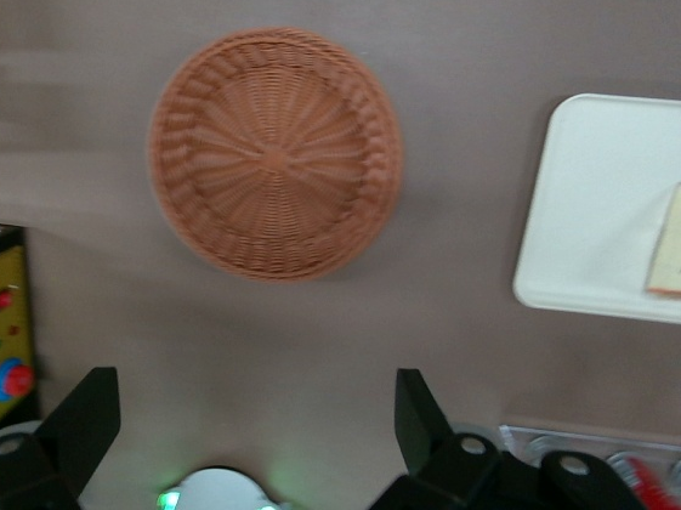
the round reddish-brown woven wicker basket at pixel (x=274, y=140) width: 290 mm
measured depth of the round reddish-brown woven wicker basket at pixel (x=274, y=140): 572 mm
